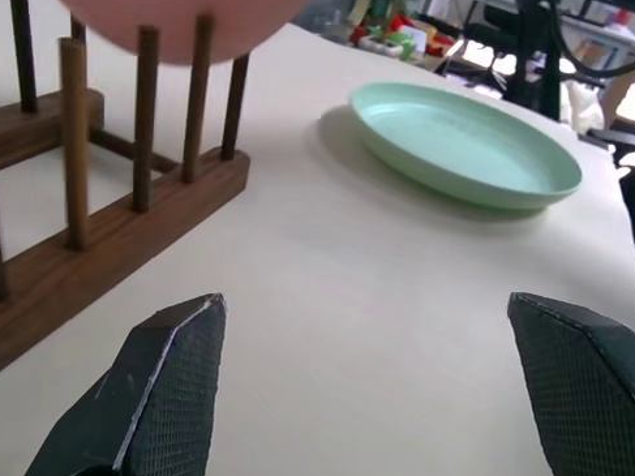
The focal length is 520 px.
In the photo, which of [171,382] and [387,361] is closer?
[171,382]

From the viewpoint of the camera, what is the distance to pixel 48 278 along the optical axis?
185mm

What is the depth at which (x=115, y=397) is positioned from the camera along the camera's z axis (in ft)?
0.21

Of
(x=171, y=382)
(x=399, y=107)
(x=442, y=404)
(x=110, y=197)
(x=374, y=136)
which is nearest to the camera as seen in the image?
(x=171, y=382)

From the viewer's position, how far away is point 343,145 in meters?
0.40

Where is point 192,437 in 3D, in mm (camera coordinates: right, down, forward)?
(-20, 31, 78)

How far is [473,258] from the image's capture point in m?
0.31

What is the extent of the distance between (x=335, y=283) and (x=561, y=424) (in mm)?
175

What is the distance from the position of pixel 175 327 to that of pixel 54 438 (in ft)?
0.07

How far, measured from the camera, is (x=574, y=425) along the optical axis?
76 mm

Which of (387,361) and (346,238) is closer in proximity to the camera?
(387,361)

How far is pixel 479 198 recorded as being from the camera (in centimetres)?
36.3

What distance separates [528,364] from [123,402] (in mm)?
72

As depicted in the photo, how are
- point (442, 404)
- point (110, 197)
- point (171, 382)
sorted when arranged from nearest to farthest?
point (171, 382), point (442, 404), point (110, 197)

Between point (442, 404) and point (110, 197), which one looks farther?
point (110, 197)

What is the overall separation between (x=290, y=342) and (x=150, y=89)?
0.12 meters

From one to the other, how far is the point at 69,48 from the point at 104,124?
0.578 feet

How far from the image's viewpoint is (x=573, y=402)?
0.08 m

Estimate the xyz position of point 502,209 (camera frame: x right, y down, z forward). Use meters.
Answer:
(0.136, -0.021, 0.377)

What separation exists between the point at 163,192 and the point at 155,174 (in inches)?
1.89

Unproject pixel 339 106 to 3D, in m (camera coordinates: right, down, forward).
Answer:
(0.020, -0.118, 0.470)

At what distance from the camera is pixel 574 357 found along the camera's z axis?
77 millimetres

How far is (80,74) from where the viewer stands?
0.574 feet
